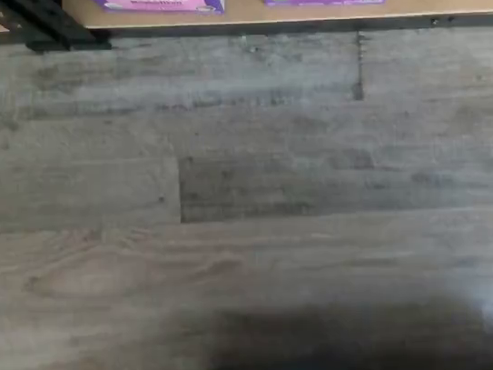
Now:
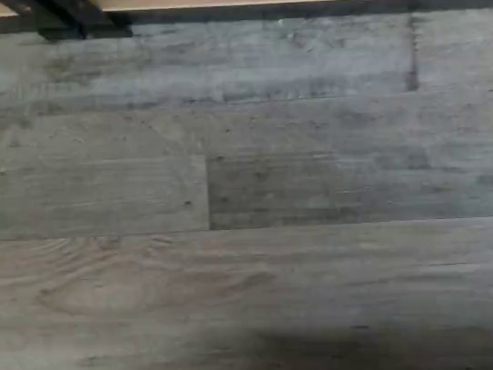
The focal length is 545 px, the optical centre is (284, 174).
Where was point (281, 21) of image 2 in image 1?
[244, 37]
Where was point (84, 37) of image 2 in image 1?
[68, 50]
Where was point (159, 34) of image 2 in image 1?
[136, 47]
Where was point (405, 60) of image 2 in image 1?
[352, 73]
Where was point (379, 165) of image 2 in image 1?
[330, 165]
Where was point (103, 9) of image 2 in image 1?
[86, 26]
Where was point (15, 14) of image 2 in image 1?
[7, 30]
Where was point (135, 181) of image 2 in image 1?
[114, 179]
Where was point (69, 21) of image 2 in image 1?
[54, 36]
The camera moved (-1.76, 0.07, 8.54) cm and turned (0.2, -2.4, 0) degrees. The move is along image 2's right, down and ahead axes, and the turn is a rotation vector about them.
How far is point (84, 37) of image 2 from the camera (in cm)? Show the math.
In image 1: (68, 50)
Lens distortion: small
With the camera's turn undone = (68, 50) rotated by (-0.2, 2.4, 0) degrees = (94, 54)
Parallax in y = 54 - 37 = 17 px
Pixels from centre = 54 - 174 = -120 px
Depth = (focal length * move down - pixels from centre * move ahead) / parallax = (545 * 0.07 - (-120) * 8.54) / 17 = (38.15 - (-1024.8)) / 17 = 1062.95 / 17 = 62.5 cm
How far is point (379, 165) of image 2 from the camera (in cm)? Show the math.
In image 1: (330, 165)
Lens distortion: small
With the camera's turn undone = (330, 165) rotated by (-0.2, 2.4, 0) degrees = (353, 167)
Parallax in x = 353 - 379 = -26 px
Pixels from centre = 353 - 284 = 69 px
Depth = (focal length * move right - pixels from centre * move ahead) / parallax = (545 * (-1.76) - 69 * 8.54) / (-26) = (-959.2 - 589.26) / (-26) = -1548.46 / (-26) = 59.6 cm
